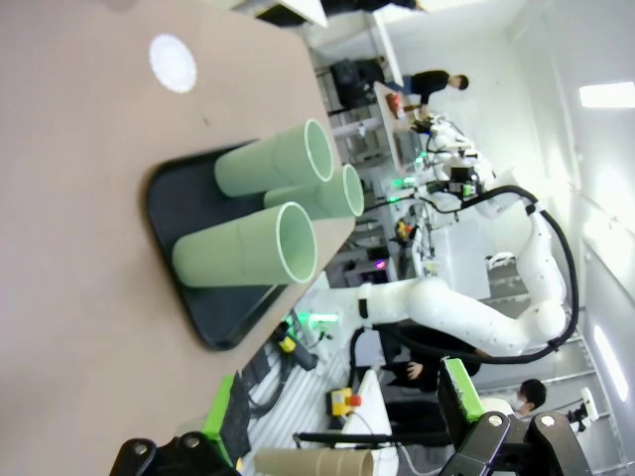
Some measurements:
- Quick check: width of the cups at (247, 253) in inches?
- 3.0 inches
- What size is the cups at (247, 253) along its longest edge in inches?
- 6.8 inches
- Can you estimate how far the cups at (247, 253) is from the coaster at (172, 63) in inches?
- 12.6 inches
